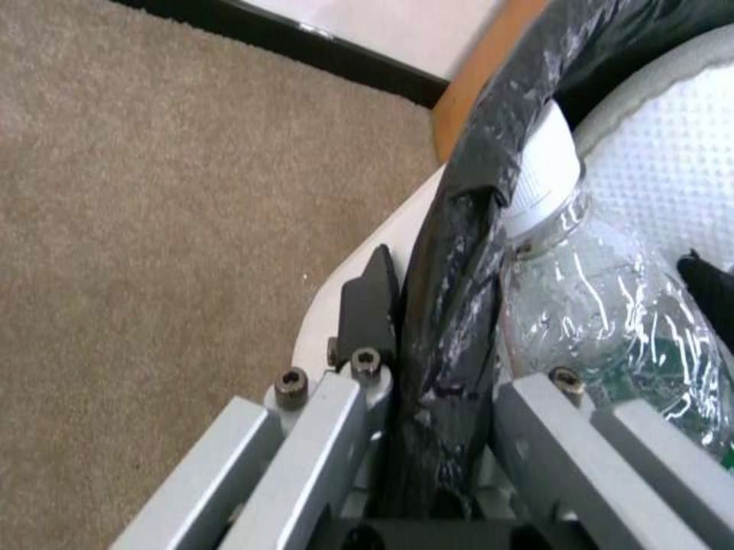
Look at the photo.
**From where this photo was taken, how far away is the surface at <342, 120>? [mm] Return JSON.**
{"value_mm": 616}

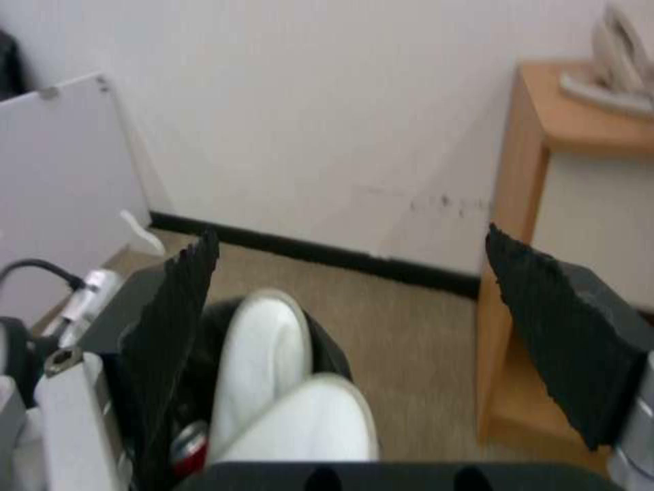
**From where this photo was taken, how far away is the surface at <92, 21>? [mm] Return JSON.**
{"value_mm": 938}

